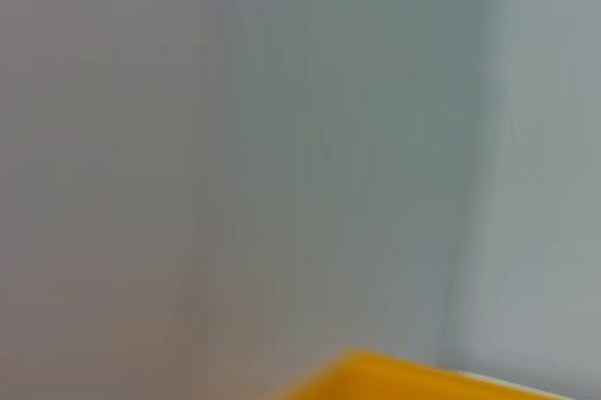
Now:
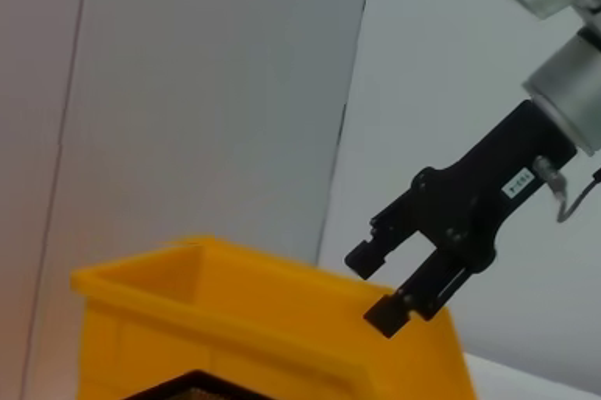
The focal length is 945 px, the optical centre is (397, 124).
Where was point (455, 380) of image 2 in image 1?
out of view
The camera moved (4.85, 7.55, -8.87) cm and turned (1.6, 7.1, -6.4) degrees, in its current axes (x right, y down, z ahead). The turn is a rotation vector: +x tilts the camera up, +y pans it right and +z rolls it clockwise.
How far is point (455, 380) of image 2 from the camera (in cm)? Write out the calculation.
In image 1: out of view, so can't triangulate
Estimated depth ≈ 60.0 cm
